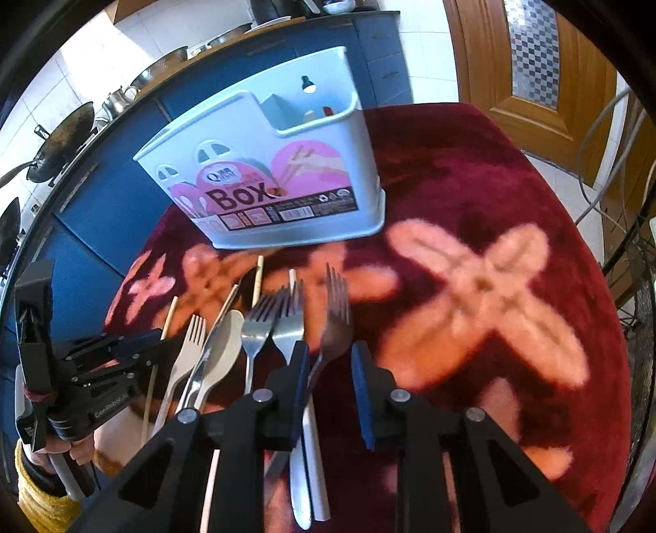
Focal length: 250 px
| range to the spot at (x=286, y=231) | 21 cm |
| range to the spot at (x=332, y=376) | 14 cm |
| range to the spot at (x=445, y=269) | 16 cm |
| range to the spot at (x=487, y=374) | 11 cm |
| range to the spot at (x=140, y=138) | 41 cm |
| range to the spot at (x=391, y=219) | 20 cm |
